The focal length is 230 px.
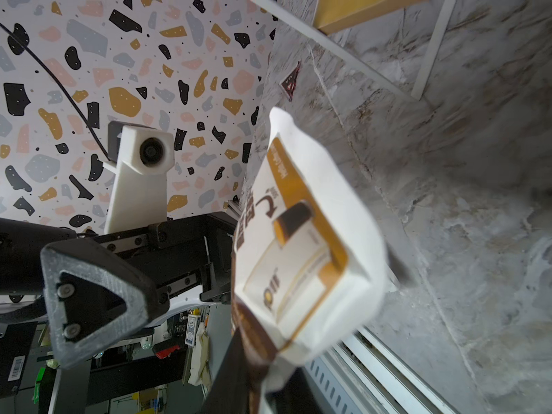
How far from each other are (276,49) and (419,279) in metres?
0.530

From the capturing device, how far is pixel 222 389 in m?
0.062

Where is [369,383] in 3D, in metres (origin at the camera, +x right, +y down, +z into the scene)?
(0.112, 0.199, 0.290)

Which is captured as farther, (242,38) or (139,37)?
(242,38)

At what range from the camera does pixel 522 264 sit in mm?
197

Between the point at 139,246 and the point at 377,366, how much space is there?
291mm

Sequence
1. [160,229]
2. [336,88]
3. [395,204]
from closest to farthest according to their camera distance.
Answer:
[160,229] < [395,204] < [336,88]

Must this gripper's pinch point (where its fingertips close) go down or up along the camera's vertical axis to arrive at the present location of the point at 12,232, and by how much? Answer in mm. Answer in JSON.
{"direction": "up", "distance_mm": 32}

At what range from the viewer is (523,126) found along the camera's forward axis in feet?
0.668

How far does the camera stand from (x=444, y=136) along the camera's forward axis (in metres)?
0.249

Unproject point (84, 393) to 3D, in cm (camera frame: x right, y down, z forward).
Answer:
(-62.2, 56.2, 71.1)

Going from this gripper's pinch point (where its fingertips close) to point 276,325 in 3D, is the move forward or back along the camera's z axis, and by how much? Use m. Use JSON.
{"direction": "back", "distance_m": 0.023}

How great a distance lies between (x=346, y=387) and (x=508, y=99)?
34.0 centimetres

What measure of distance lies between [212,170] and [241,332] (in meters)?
0.614

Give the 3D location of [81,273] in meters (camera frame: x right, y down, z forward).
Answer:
(-0.104, 0.033, 0.117)

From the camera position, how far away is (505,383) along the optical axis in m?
0.200

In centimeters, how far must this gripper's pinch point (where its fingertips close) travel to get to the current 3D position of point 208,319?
75.4

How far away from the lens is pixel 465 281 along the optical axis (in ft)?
0.739

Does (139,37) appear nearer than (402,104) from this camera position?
No

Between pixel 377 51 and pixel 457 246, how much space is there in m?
0.249

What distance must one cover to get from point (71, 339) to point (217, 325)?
62.6 cm

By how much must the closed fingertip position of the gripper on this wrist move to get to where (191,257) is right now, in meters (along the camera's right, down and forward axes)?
(-0.071, -0.008, 0.108)

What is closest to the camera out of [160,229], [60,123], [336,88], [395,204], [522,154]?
[160,229]

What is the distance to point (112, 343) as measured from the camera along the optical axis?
119mm

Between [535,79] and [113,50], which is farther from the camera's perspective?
[113,50]

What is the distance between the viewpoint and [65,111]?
460 millimetres

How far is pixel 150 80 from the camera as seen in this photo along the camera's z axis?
0.518 m
